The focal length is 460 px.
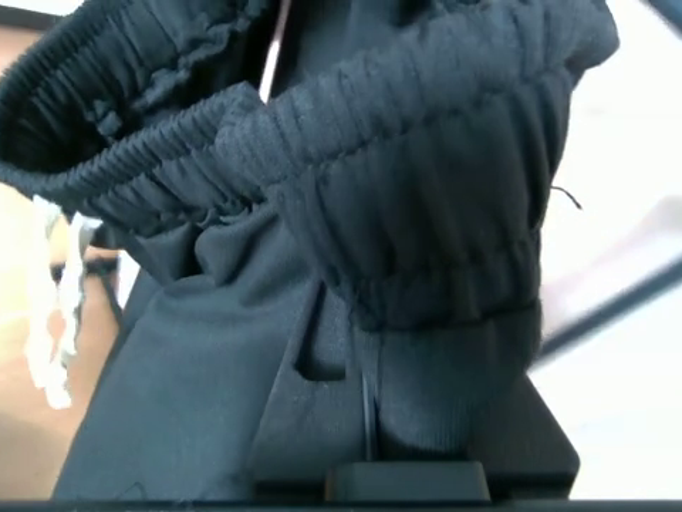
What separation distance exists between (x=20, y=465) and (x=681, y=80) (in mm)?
1302

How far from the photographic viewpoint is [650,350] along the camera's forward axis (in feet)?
2.08

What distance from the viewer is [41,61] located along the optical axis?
168mm

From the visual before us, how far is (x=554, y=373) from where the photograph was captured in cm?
71.4

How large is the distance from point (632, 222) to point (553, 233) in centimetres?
11.3

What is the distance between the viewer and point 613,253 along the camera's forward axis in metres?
0.64

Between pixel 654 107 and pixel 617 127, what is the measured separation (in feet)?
0.15

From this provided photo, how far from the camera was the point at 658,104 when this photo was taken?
567 mm

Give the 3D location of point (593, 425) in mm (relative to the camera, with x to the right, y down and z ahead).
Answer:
(398, 268, 716)

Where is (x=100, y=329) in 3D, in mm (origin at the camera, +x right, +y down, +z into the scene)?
(-611, 185, 1166)

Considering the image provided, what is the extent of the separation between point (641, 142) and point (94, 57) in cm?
64.1

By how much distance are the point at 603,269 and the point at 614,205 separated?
9.2 cm

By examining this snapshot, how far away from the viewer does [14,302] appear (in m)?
1.10

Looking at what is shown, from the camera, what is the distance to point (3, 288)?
1102 mm

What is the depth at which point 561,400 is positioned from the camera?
0.76 metres

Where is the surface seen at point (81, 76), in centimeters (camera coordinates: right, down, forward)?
(-9.9, -6.9, 17.5)

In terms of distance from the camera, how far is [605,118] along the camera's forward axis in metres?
0.61

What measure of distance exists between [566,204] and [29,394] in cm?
113.6
